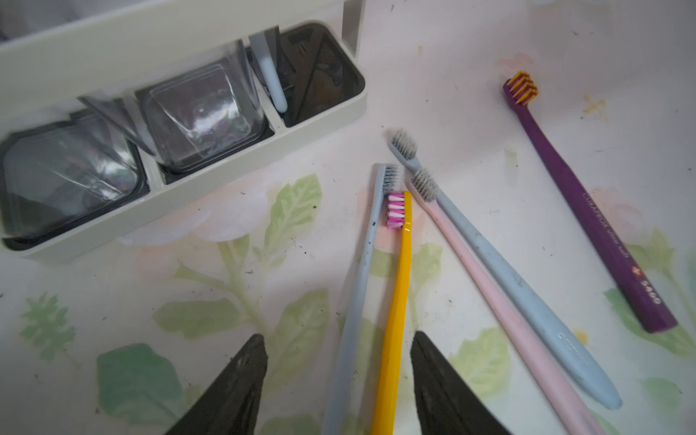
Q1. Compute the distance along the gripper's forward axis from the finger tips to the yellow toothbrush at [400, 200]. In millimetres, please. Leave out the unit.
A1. 78

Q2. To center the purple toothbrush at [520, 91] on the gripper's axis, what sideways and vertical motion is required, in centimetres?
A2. right by 13.7 / up by 8.0

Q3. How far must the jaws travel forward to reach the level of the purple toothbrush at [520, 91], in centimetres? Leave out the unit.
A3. 14.0

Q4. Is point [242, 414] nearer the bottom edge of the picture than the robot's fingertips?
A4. yes

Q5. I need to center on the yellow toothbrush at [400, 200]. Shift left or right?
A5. right

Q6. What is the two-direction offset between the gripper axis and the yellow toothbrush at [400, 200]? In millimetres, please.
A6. right by 37 / up by 24

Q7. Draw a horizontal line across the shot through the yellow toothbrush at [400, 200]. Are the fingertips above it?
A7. no

